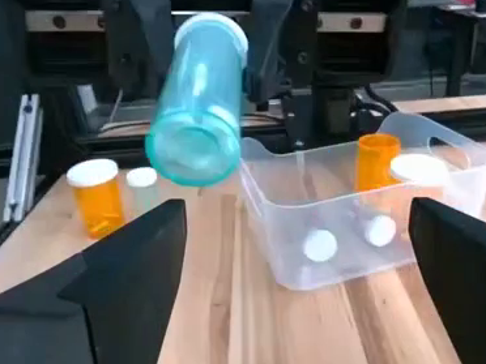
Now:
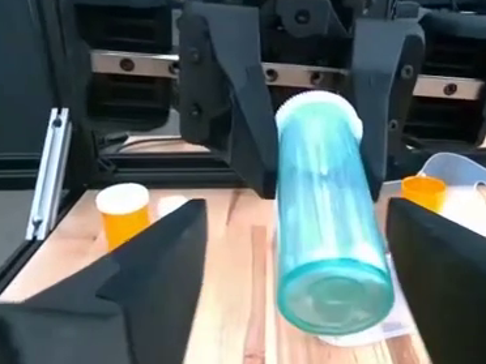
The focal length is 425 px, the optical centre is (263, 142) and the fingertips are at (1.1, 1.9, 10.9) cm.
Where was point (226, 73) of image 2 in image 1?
[139, 14]
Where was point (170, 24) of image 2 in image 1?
out of view
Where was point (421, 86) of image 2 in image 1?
[327, 22]
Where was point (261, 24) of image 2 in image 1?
out of view
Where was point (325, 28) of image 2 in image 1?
out of view
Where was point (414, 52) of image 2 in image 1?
out of view
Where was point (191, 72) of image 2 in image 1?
[114, 21]
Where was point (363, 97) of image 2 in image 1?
[262, 28]
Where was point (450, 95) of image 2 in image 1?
[356, 29]
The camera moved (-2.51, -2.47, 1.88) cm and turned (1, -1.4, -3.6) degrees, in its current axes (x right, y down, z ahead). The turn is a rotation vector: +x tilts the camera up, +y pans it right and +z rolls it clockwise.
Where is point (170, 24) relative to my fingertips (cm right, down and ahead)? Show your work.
Same point in image 1: out of view, so can't triangulate
Depth ~ 17.2 cm
Right of the camera = (x - centre x) * depth / focal length = (170 - 263) * 17.2 / 425 = -3.8 cm
Down from the camera = (y - centre y) * depth / focal length = (24 - 142) * 17.2 / 425 = -4.8 cm
From the fingertips = (right, down, depth) - fingertips = (-3.8, -4.8, 17.2) - (1.1, 1.9, 10.9) = (-4.9, -6.7, 6.3) cm
Would the fingertips close on that exact spot? no
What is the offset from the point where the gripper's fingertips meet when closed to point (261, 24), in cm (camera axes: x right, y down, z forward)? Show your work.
Same point in image 1: out of view, so can't triangulate
Depth ~ 17.4 cm
Right of the camera = (x - centre x) * depth / focal length = (261 - 263) * 17.4 / 425 = -0.1 cm
Down from the camera = (y - centre y) * depth / focal length = (24 - 142) * 17.4 / 425 = -4.8 cm
From the fingertips = (right, down, depth) - fingertips = (-0.1, -4.8, 17.4) - (1.1, 1.9, 10.9) = (-1.2, -6.7, 6.5) cm
Would the fingertips close on that exact spot? no
